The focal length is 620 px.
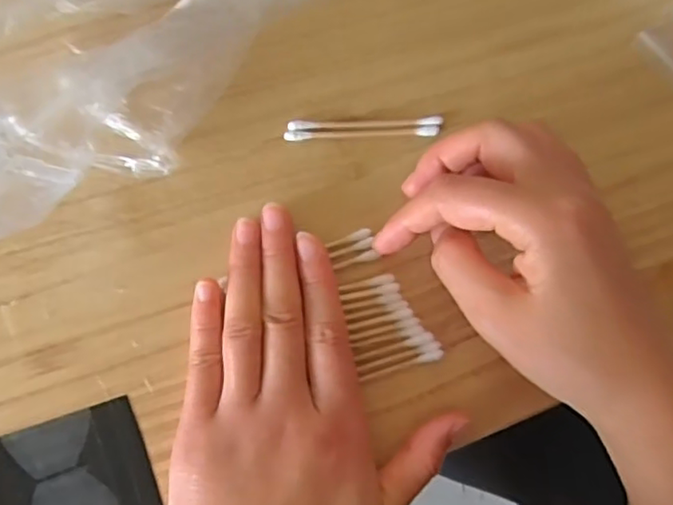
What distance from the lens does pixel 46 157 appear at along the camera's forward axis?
256 millimetres

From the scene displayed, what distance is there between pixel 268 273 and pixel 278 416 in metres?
0.06

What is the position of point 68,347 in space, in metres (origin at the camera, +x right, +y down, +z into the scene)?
(-0.117, 0.042, 0.272)

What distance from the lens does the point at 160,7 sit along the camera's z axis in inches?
11.41

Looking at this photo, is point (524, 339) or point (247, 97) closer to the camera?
point (524, 339)

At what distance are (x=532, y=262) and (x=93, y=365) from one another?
18.9 centimetres

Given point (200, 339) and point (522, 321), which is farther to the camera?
point (200, 339)

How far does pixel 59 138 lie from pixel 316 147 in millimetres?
112

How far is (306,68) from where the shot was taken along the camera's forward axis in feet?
0.96

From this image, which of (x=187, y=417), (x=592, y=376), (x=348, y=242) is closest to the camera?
(x=592, y=376)

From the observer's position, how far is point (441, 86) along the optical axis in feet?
0.98

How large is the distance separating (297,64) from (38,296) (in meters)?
0.16

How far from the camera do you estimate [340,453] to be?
9.76 inches

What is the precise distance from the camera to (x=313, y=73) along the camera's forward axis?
29.4cm

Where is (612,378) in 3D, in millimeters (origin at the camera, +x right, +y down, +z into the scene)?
(98, 45, 222)

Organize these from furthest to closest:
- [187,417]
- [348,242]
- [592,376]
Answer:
[348,242] → [187,417] → [592,376]

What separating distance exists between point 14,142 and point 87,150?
0.03 metres

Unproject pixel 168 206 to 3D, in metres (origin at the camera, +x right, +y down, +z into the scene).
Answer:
(-0.077, -0.021, 0.285)

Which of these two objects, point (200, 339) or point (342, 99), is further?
point (342, 99)

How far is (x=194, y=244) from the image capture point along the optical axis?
0.28 meters

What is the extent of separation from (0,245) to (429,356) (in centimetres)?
19.9

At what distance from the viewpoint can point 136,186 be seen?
28.5cm

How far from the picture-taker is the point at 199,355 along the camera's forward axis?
26.4 centimetres
